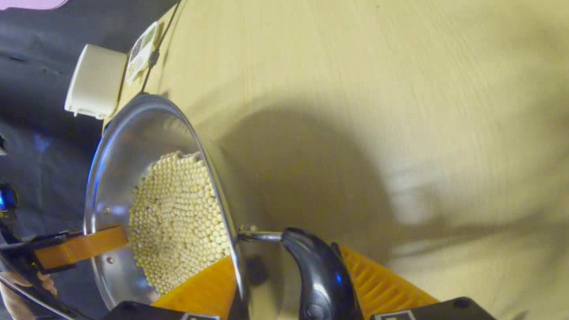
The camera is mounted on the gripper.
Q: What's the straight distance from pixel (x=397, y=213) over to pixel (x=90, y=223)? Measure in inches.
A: Somewhere around 13.1 in.
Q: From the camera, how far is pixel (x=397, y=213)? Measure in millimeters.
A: About 184 mm from the camera.
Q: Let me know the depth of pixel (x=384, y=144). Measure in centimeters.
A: The depth is 19.6 cm.
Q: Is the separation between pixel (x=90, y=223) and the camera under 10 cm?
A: no
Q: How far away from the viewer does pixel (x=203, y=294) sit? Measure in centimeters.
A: It's 9.1 cm away.
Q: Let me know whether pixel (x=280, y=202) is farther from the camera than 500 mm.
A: no
